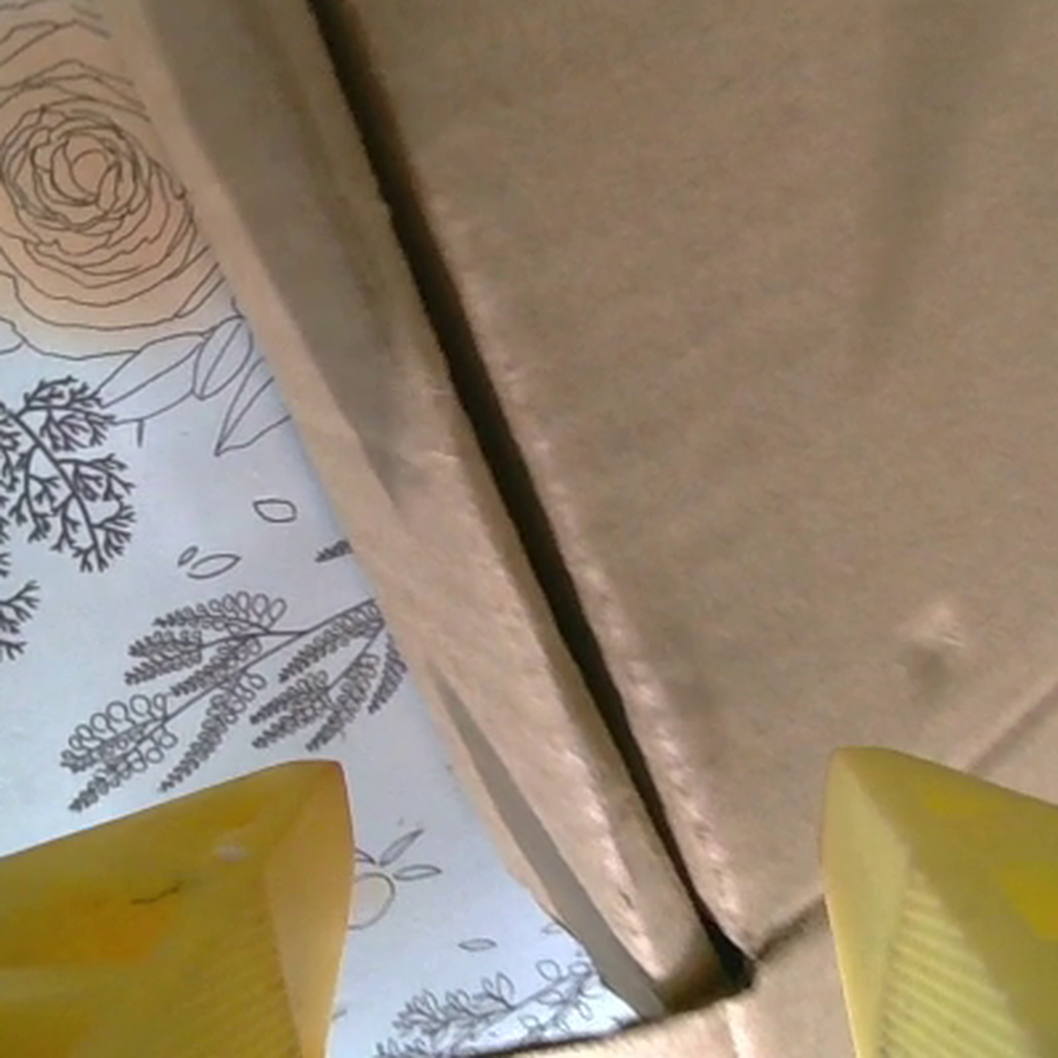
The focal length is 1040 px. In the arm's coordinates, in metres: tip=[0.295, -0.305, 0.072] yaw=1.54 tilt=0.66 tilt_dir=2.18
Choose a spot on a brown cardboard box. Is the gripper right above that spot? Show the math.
Brown cardboard box: pixel (815, 253)
Where the gripper would land: (561, 787)
Error right in the picture ≈ 0.031 m
Error up in the picture ≈ 0.051 m
Picture right, in the arm's axes = (cos(yaw), sin(yaw)) = (cos(1.54), sin(1.54)) = (0.031, 1.000)
Picture up, in the arm's axes = (-sin(yaw), cos(yaw)) = (-1.000, 0.031)
Move = error right × picture right + error up × picture up = 0.031 × (0.031, 1.000) + 0.051 × (-1.000, 0.031) = (-0.050, 0.033) m
New position = tip + move = (0.295, -0.305) + (-0.050, 0.033) = (0.245, -0.272) m
Length of the move = √((-0.050)² + 0.033²) = 0.060 m
Lined up (within 0.02 m)? 0.060 ≥ 0.02, so no
